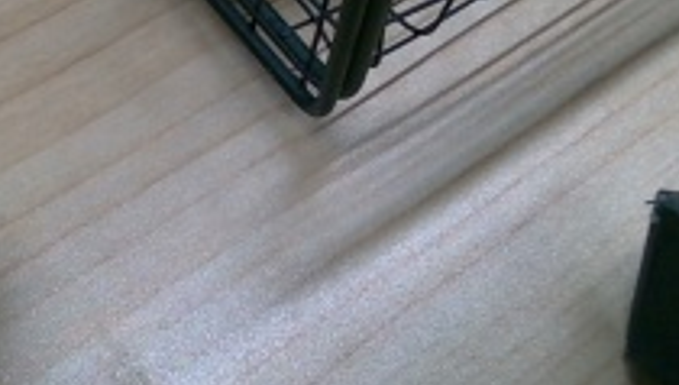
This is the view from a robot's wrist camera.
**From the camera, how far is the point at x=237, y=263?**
I'd say 4.0 in.

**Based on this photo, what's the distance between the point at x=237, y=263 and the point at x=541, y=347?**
About 1.7 in.

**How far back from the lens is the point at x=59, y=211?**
About 4.0 in.

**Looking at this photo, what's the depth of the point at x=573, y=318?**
4.2 in from the camera.

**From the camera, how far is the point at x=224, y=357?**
I'd say 3.8 in.

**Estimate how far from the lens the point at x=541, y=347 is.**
Looks like 4.1 in.

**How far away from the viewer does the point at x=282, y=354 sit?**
3.8 in, roughly.

